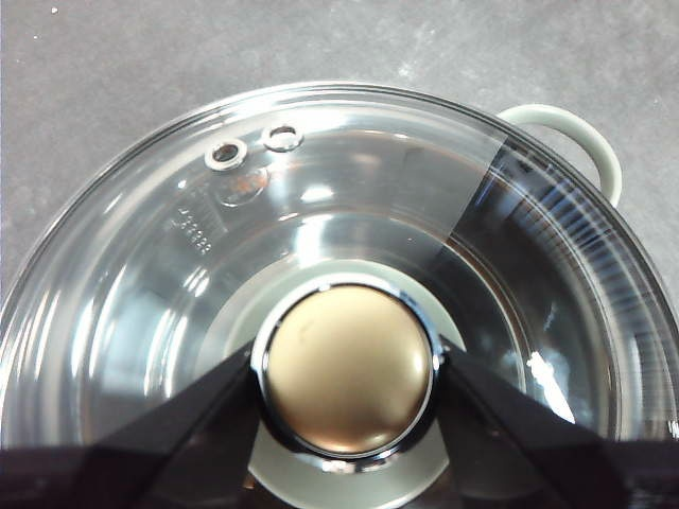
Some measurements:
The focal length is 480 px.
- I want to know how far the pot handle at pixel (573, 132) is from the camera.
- About 9.3 in.
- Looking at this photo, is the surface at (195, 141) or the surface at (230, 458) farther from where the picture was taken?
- The surface at (195, 141).
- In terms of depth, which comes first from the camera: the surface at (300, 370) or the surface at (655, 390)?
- The surface at (300, 370).
